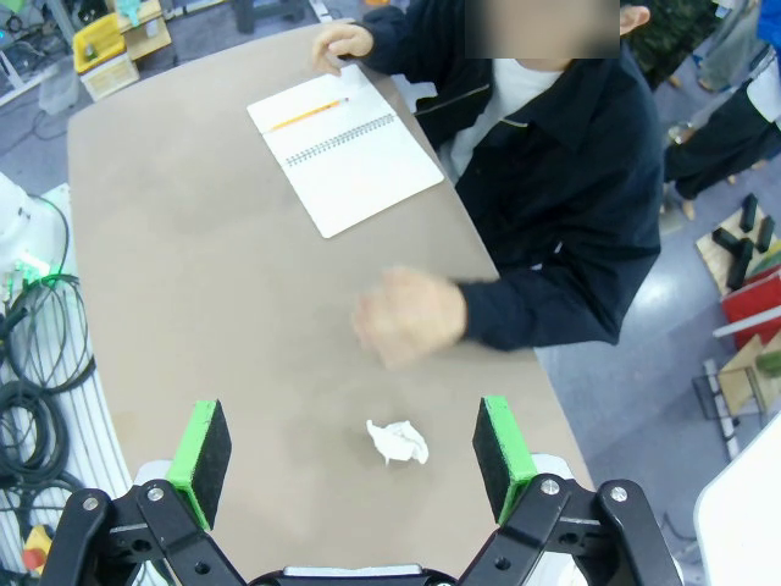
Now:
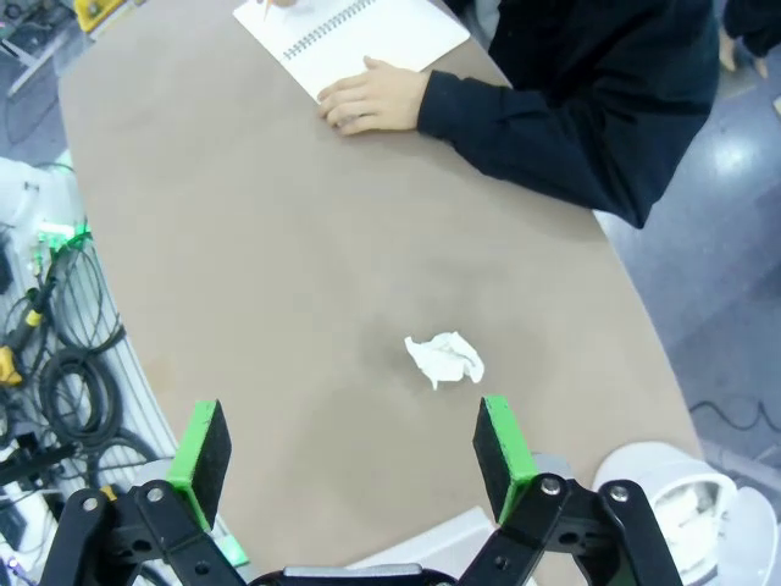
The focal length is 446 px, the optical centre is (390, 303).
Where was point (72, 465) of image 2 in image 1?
[6, 498]
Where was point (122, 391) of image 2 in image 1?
[71, 435]
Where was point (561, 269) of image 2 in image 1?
[498, 377]
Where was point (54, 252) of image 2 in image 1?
[26, 283]
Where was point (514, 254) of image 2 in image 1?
[460, 361]
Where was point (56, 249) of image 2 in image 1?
[29, 282]
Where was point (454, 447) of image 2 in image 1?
[396, 520]
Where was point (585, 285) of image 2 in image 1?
[516, 391]
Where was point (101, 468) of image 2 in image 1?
[35, 506]
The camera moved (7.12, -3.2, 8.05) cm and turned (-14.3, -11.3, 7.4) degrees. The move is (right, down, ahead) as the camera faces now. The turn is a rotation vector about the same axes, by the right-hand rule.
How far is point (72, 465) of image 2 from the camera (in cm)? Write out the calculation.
Match in image 1: (6, 498)
Lens distortion: too large to triangulate
Depth: about 67.5 cm
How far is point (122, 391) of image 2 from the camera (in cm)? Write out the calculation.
Match in image 1: (71, 435)
Lens distortion: too large to triangulate
Depth: about 68.5 cm
